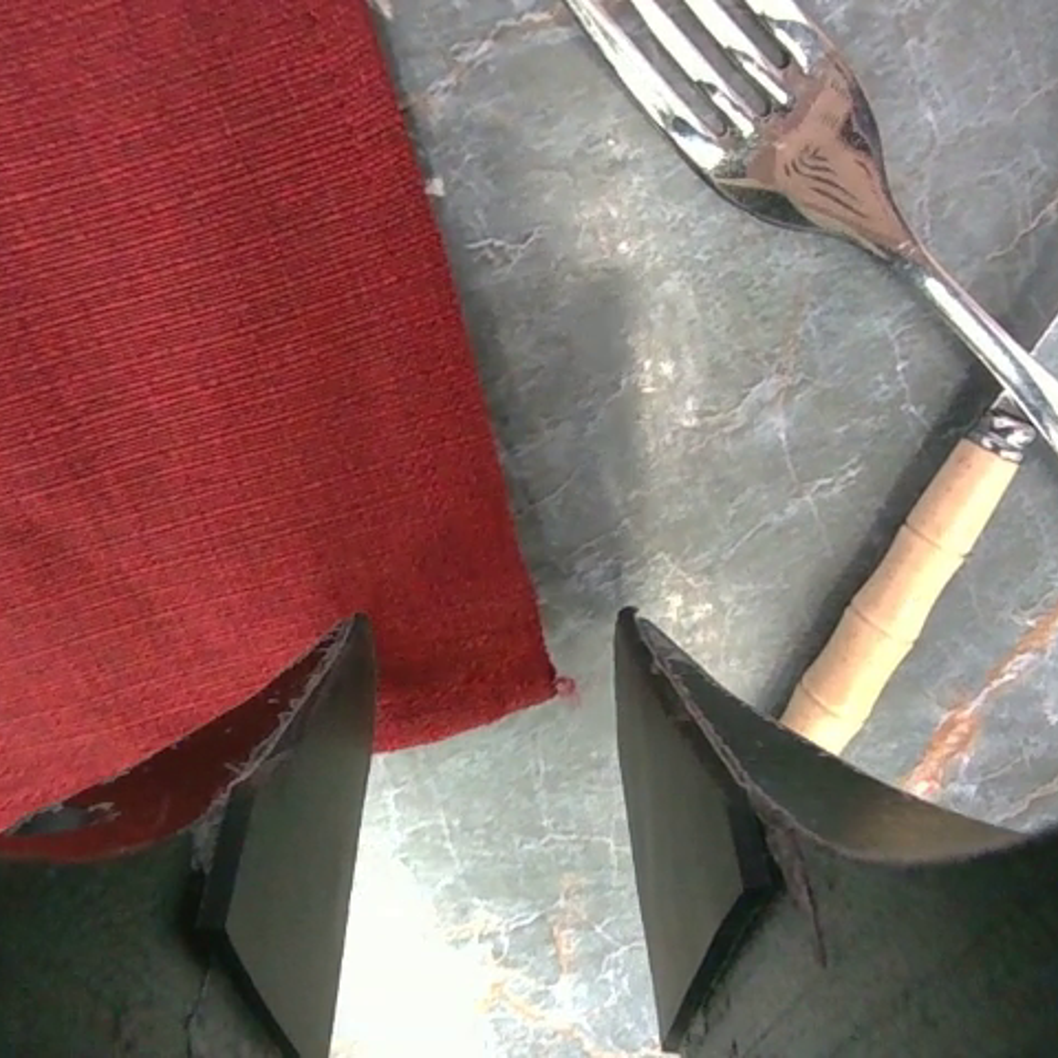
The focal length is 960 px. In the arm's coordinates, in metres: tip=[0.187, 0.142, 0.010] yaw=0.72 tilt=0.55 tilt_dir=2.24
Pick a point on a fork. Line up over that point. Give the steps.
Fork: pixel (792, 159)
Going straight down, the gripper lands at: (493, 625)
Error right in the picture ≈ 0.042 m
Error up in the picture ≈ 0.071 m
Picture right, in the arm's axes = (cos(yaw), sin(yaw)) = (cos(0.72), sin(0.72)) = (0.752, 0.659)
Picture up, in the arm's axes = (-sin(yaw), cos(yaw)) = (-0.659, 0.752)
Move = error right · picture right + error up · picture up = 0.042 · (0.752, 0.659) + 0.071 · (-0.659, 0.752) = (-0.015, 0.081) m
Goal = tip + move = (0.187, 0.142) + (-0.015, 0.081) = (0.172, 0.223) m
Length of the move = √((-0.015)² + 0.081²) = 0.082 m
Lined up before the move (within 0.02 m)? 0.082 ≥ 0.02, so no
